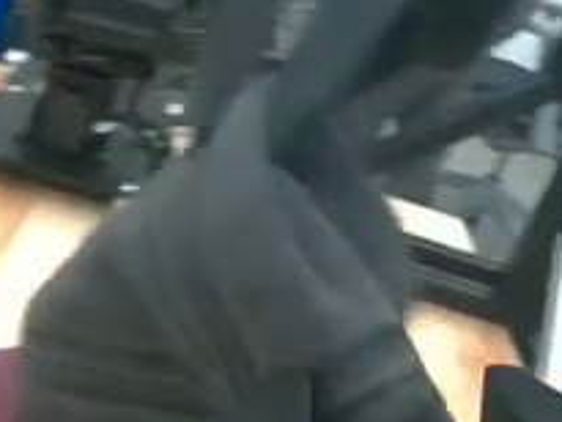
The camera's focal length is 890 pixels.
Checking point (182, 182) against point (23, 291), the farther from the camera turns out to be point (23, 291).
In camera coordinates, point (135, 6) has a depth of 57 centimeters.
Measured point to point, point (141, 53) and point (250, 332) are 50 centimeters apart.
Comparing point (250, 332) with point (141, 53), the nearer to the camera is point (250, 332).
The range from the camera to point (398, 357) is 11 centimeters.
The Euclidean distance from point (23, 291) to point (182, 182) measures 42 centimeters.
